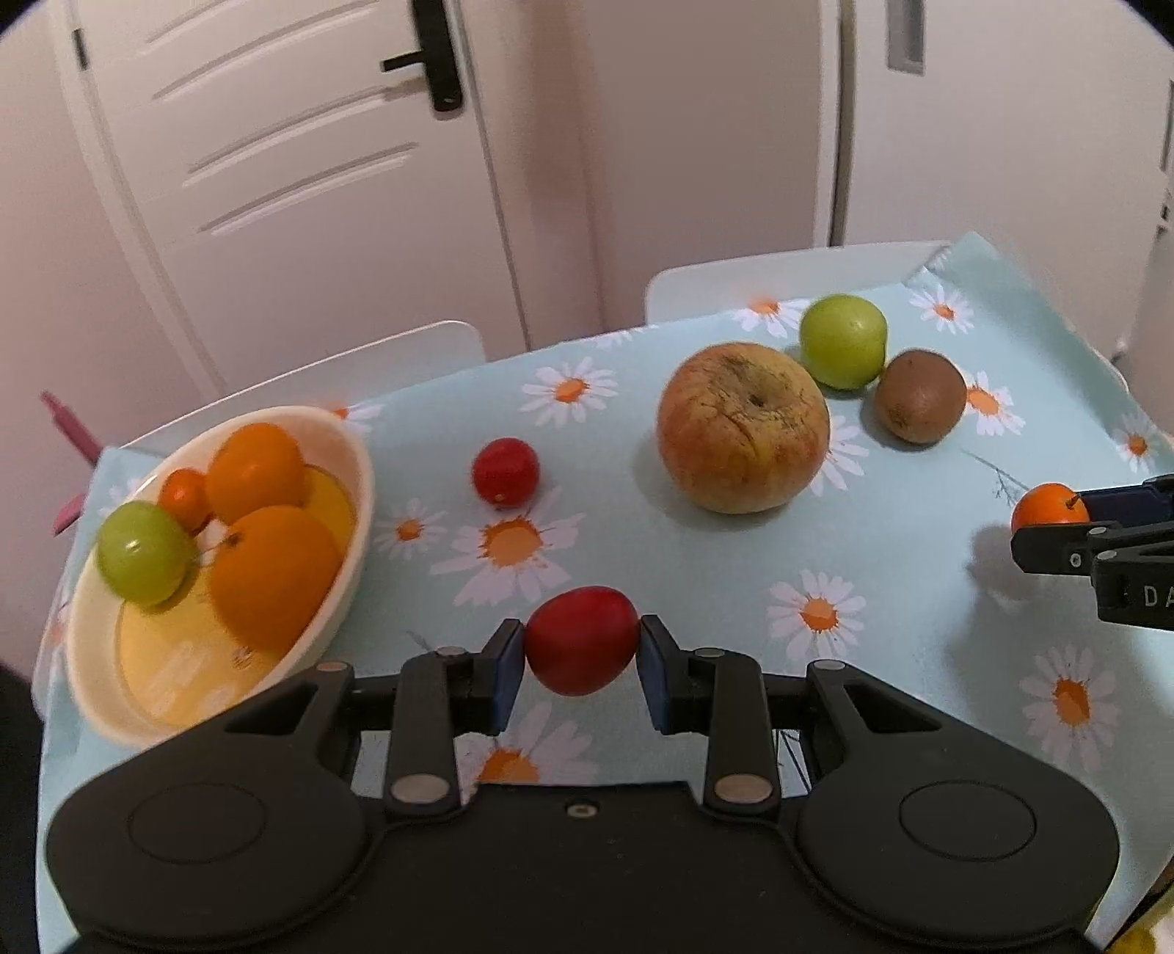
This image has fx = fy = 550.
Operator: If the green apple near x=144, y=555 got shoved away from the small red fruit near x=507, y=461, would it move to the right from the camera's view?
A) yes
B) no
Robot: B)
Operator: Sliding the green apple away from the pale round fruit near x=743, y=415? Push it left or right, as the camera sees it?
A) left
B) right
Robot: A)
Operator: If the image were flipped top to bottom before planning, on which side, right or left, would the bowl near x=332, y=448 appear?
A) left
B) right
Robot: A)
